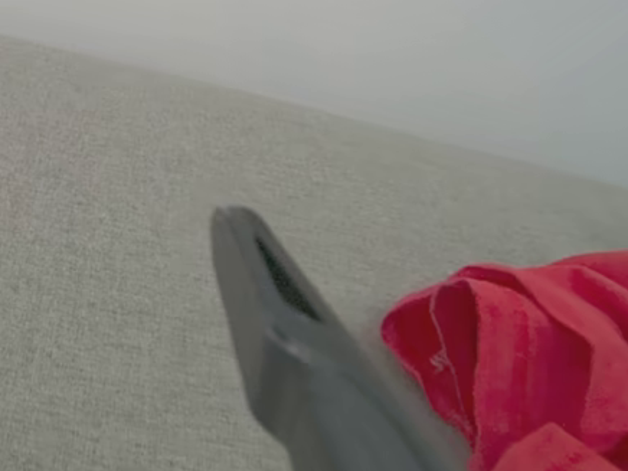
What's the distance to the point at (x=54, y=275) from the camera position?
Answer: Around 26.8cm.
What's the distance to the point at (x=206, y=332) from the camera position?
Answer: Around 27.8cm.
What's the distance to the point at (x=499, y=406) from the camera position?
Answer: Around 25.0cm.
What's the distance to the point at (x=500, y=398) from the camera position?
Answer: Around 25.0cm.
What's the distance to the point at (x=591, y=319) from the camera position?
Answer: Around 26.8cm.
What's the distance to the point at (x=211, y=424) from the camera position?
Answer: Around 24.9cm.
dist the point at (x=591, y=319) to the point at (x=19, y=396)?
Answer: Around 18.5cm.
